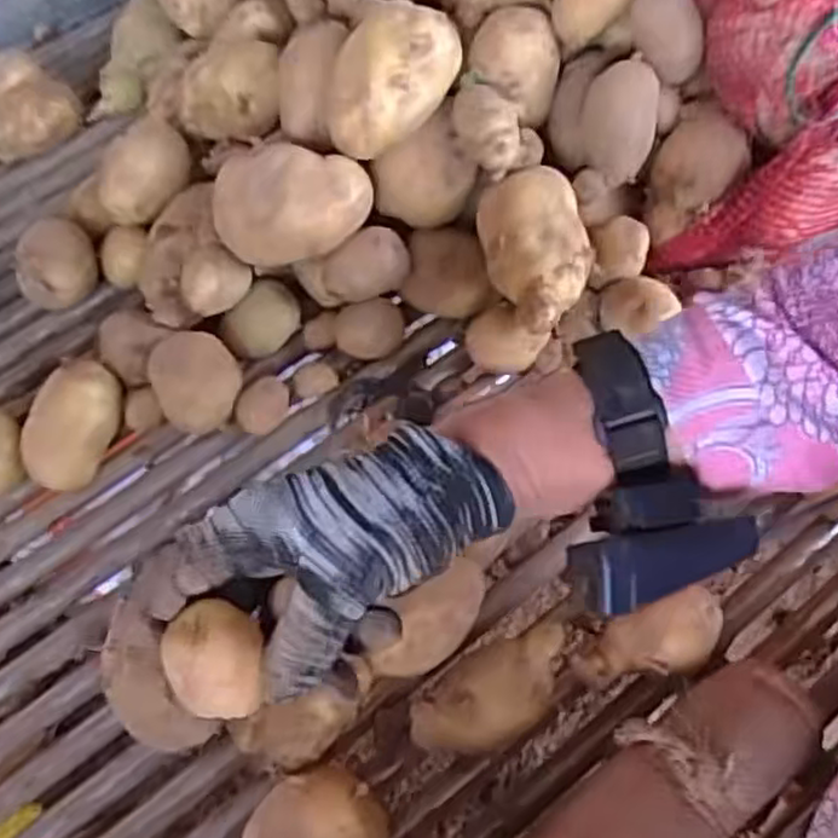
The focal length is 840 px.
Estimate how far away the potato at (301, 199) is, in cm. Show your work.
Edges: (211, 206), (373, 206)
Physical span: about 10.1 cm
Span in pixels = 373 - 211 = 162 px
Depth = focal length * physical span / span in pixels = 840 * 10.1 / 162 = 52.4 cm
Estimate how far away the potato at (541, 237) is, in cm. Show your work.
Edges: (538, 165), (538, 326)
Physical span: about 10.2 cm
Span in pixels = 326 - 165 = 161 px
Depth = focal length * physical span / span in pixels = 840 * 10.2 / 161 = 53.2 cm
